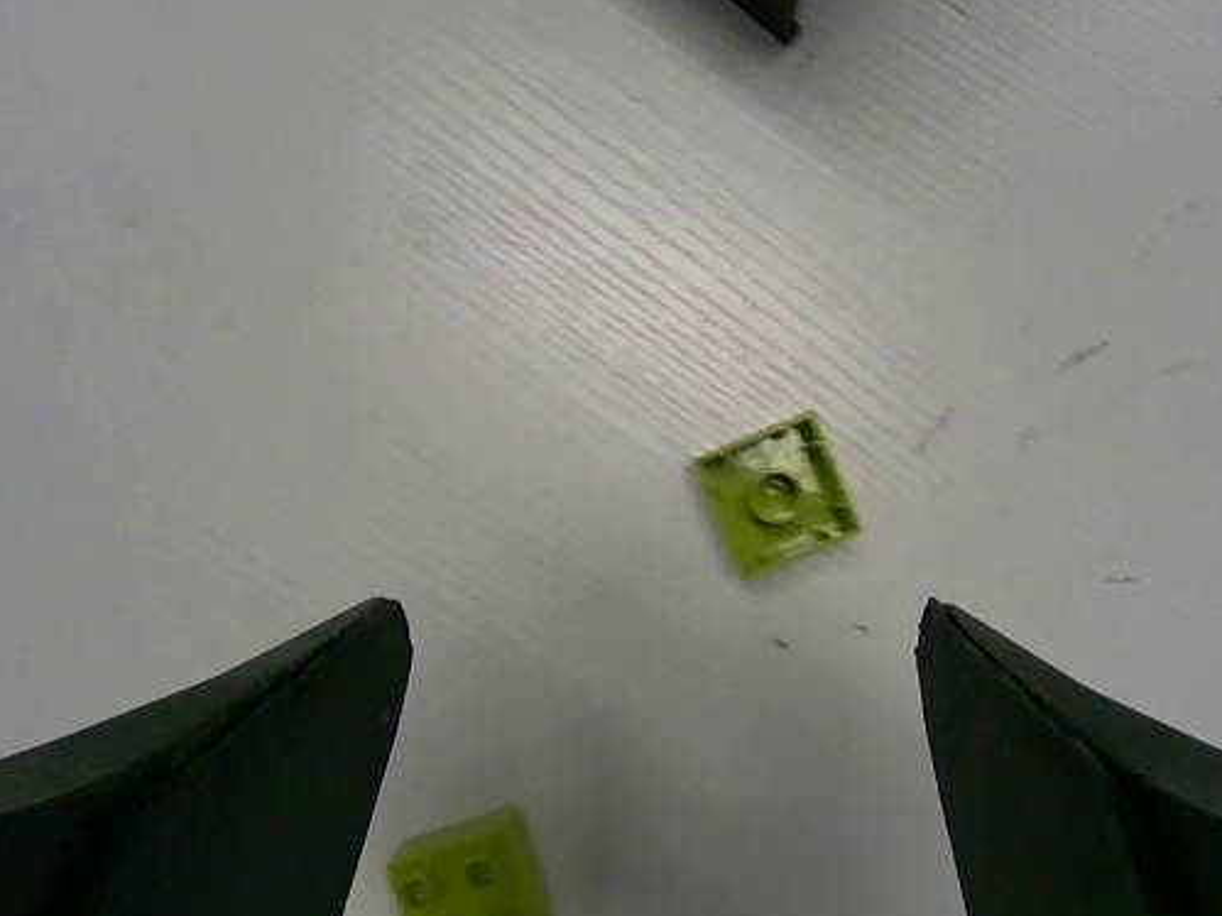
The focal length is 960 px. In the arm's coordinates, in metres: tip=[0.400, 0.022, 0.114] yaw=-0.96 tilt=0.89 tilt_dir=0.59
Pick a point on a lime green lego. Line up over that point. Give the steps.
Lime green lego: at (468, 882)
Spot straight below the gripper: (666, 580)
Error right in the image ≈ -0.048 m
Error up in the image ≈ -0.074 m
Image right, in the arm's axes = (cos(yaw), sin(yaw)) = (cos(-0.96), sin(-0.96)) = (0.574, -0.819)
Image up, in the arm's axes = (-sin(yaw), cos(yaw)) = (0.819, 0.574)
Move = error right · image right + error up · image up = -0.048 · (0.574, -0.819) + (-0.074) · (0.819, 0.574) = (-0.088, -0.003) m
Target = tip + move = (0.400, 0.022) + (-0.088, -0.003) = (0.312, 0.019) m
Distance to move = √((-0.088)² + (-0.003)²) = 0.088 m
Lined up to begin with (within 0.02 m)? 0.088 ≥ 0.02, so no
